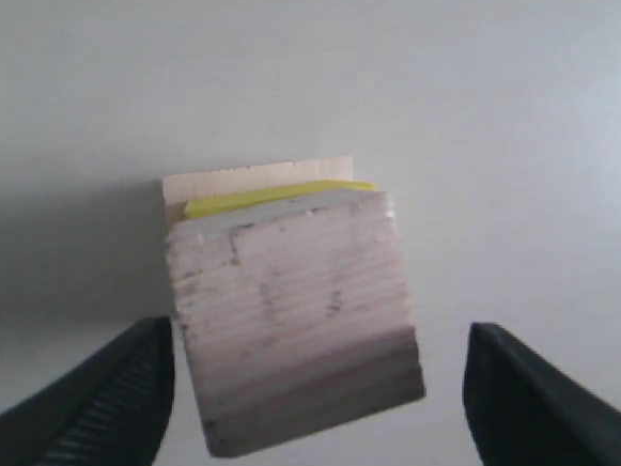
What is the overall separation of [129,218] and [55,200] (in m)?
0.037

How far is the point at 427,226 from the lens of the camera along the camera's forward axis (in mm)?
318

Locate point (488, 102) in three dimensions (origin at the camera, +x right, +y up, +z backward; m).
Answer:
(0.109, 0.080, -0.317)

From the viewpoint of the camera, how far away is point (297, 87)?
0.293 meters

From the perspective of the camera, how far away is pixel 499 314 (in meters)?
0.334

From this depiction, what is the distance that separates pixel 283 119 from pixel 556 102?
0.567 feet

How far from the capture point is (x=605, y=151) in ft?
1.107

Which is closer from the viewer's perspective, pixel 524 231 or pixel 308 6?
pixel 308 6

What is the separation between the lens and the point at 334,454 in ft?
1.053

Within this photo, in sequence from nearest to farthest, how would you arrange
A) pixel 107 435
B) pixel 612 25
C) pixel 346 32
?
pixel 107 435
pixel 346 32
pixel 612 25

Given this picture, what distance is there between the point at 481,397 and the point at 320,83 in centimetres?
22.2

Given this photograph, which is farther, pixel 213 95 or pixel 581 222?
pixel 581 222

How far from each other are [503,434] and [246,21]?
24.9cm

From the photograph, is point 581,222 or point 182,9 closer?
point 182,9

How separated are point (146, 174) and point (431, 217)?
16.6 centimetres

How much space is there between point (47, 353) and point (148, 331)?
0.682ft

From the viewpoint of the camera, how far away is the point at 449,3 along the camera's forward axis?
0.306 m

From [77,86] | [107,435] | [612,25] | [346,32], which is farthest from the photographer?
[612,25]

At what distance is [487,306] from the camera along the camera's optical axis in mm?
332

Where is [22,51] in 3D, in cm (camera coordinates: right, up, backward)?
(-14.2, 9.0, -26.4)

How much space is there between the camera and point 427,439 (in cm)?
33.3

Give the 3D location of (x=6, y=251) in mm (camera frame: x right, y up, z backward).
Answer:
(-153, -9, -272)

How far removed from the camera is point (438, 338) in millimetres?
327
